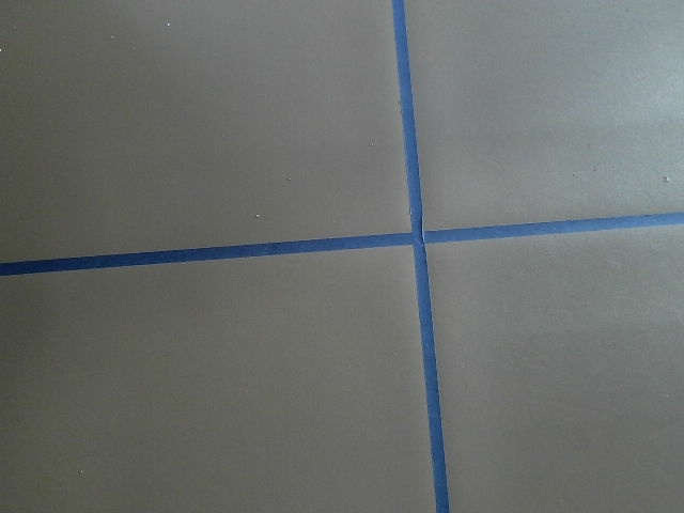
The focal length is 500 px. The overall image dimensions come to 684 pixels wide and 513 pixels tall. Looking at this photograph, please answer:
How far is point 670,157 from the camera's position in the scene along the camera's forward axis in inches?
15.96

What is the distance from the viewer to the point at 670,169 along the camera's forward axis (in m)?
0.405

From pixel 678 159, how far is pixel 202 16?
40.1 cm

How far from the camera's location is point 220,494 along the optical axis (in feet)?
1.272

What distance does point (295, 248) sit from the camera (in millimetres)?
400

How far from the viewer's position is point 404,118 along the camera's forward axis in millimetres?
405

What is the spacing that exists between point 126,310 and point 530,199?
0.332 metres

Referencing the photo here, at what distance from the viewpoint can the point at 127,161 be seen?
400 millimetres

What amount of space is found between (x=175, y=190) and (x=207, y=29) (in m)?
0.134

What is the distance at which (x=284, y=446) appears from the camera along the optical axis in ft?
1.281

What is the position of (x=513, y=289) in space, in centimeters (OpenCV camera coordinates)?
(13.6, 1.9, 39.9)

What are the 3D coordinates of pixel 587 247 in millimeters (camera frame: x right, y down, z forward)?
(196, -14, 402)

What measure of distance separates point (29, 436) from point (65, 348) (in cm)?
7.2

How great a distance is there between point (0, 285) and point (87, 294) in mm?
68

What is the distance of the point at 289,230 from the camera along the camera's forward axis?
1.310 ft

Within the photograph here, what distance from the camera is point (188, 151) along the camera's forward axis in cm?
40.1

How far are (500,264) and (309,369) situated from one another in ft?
0.566

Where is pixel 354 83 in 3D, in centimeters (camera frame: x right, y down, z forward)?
(1.0, -14.6, 40.6)
